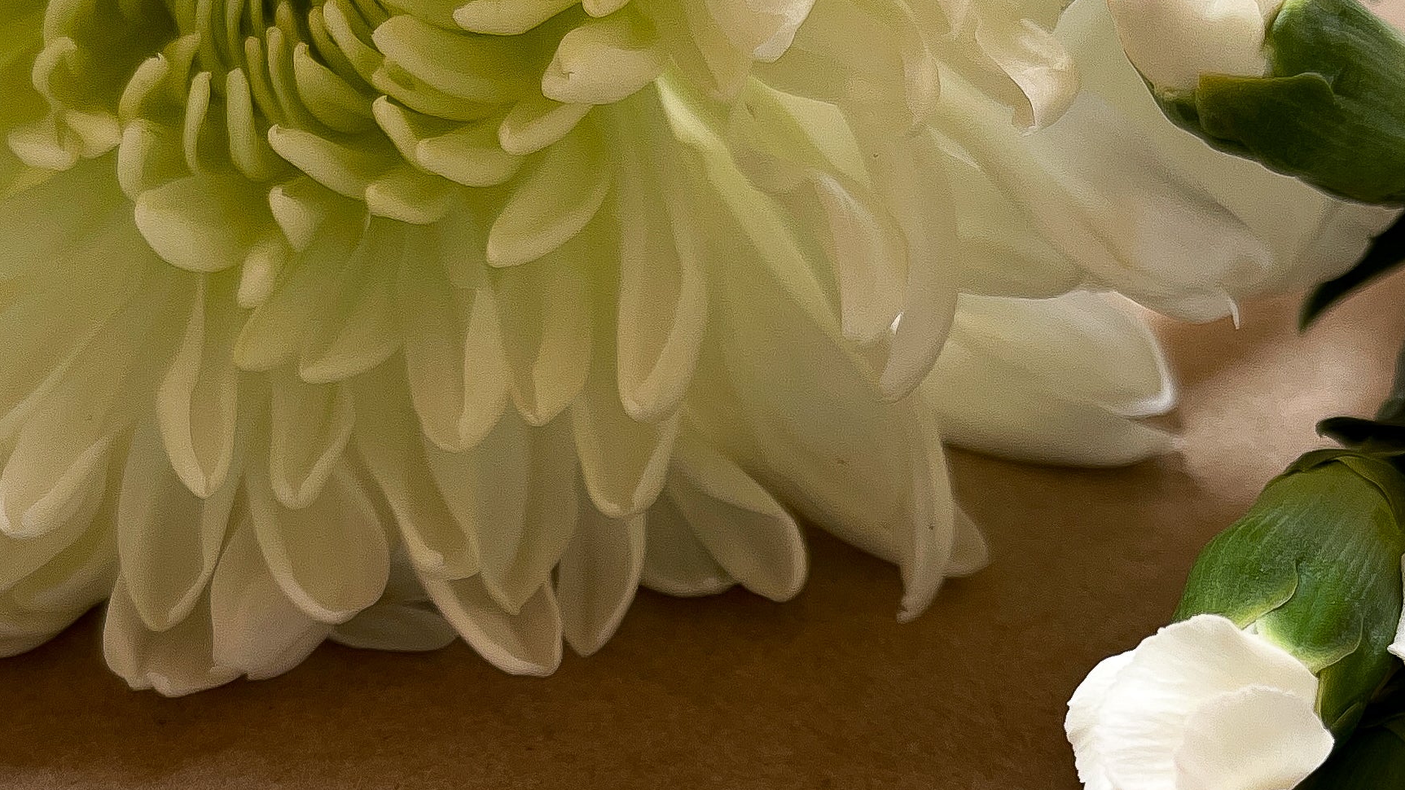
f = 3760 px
the white carnation bloom at [1198, 752] camera range:
17 cm
the surface at [204, 429] camera range:
19 cm
the green carnation bud sheath at [1319, 568] camera range:
18 cm
the surface at [160, 261] camera range:
20 cm
the surface at [67, 105] camera range:
19 cm
